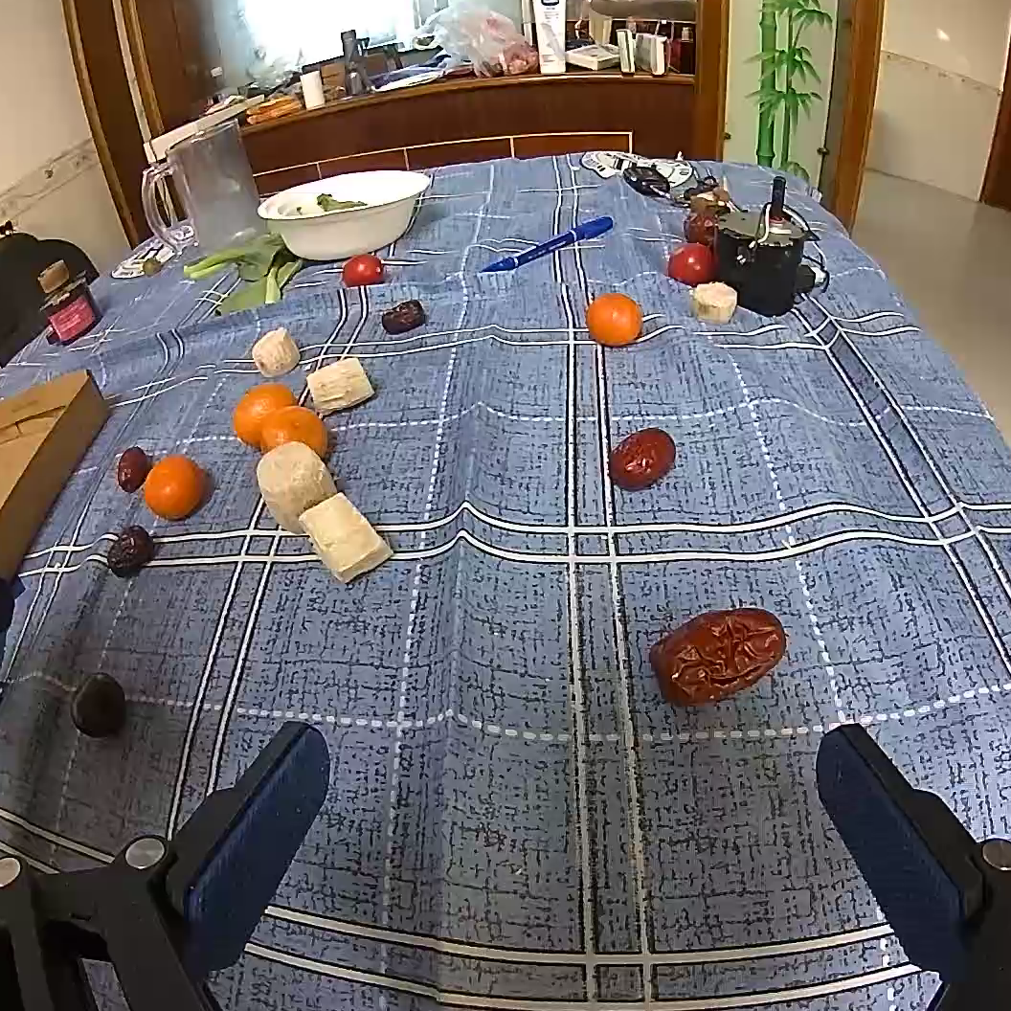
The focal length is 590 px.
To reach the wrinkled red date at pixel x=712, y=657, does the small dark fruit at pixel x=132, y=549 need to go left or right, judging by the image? right
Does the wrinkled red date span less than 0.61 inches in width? no
